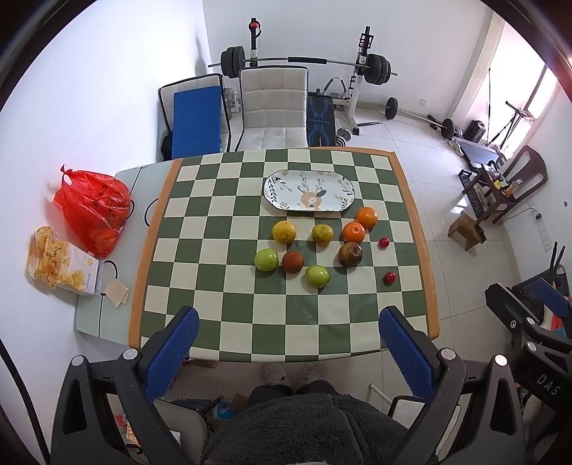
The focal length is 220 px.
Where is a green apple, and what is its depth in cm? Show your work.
Position in the image: (318, 277)
Endpoints: (306, 269), (328, 281)
Size in pixels = √((328 - 306)² + (281 - 269)²) = 25 px
Physical size ≈ 6.1 cm
Distance = focal length × physical size / size in pixels = 220 × 6.1 / 25 = 53.7 cm
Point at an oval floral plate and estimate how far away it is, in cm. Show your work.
Position in the image: (290, 189)
Endpoints: (263, 189), (354, 192)
Size in pixels = √((354 - 263)² + (192 - 189)²) = 91 px
Physical size ≈ 28.0 cm
Distance = focal length × physical size / size in pixels = 220 × 28.0 / 91 = 67.7 cm
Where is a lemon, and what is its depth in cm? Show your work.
Position in the image: (282, 231)
Endpoints: (272, 232), (296, 232)
Size in pixels = 296 - 272 = 24 px
Physical size ≈ 6.1 cm
Distance = focal length × physical size / size in pixels = 220 × 6.1 / 24 = 55.9 cm
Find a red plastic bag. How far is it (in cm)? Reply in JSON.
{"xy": [104, 217], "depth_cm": 51.0}
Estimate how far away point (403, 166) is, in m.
1.756
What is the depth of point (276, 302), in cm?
52.5
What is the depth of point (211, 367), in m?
1.031
